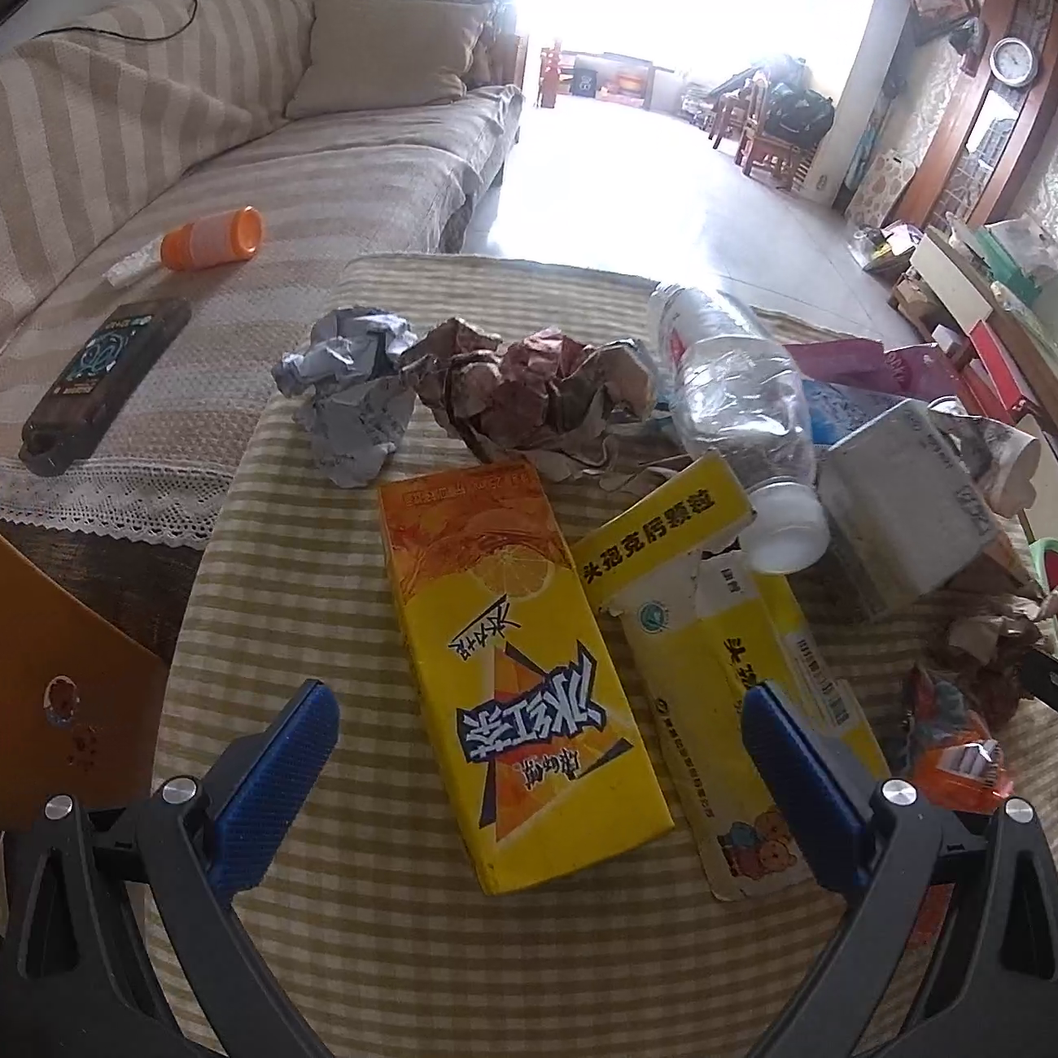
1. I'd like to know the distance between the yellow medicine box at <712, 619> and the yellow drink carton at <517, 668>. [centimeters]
Close to 6.7 cm.
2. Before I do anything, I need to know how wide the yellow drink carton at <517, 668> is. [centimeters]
Best guess: 5.5 cm.
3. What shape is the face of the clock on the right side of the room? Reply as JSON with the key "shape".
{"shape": "round"}
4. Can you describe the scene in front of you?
You are over a surface covered with a checked cloth in a living room, with packaging, crumpled paper and a clear plastic bottle on it. A striped sofa runs along the left, and bright light comes in at the far end of the room. More clutter is piled up on the right.
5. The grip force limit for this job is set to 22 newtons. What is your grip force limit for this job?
Your grip force limit is 22 newtons.
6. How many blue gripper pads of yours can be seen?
Two pads
